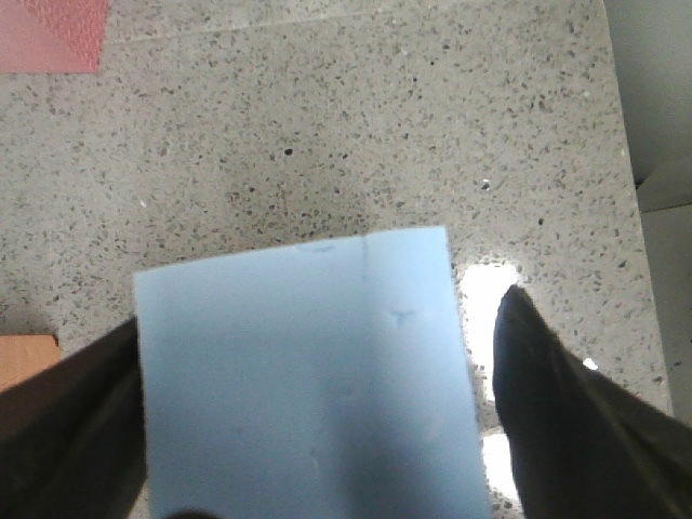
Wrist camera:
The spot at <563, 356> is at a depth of 0.090m.
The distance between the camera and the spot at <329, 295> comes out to 0.094m.
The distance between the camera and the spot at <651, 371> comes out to 0.202m.
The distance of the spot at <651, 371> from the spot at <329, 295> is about 0.165m.
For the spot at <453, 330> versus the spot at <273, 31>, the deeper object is the spot at <273, 31>.
